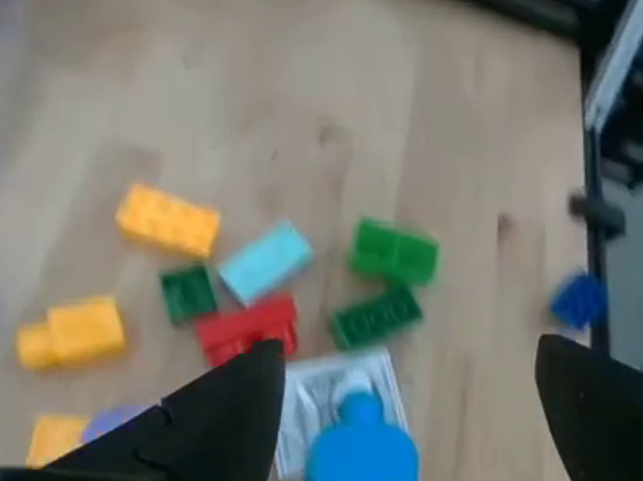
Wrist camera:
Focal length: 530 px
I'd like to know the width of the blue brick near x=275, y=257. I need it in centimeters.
3.5

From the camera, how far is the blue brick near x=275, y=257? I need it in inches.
14.8

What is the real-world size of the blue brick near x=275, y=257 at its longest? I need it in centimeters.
6.6

